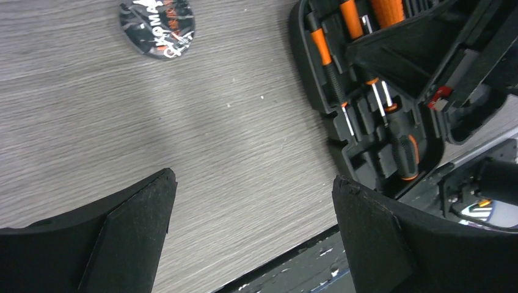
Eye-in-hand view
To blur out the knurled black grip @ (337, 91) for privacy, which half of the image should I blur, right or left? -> right
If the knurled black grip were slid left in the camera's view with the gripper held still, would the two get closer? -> yes
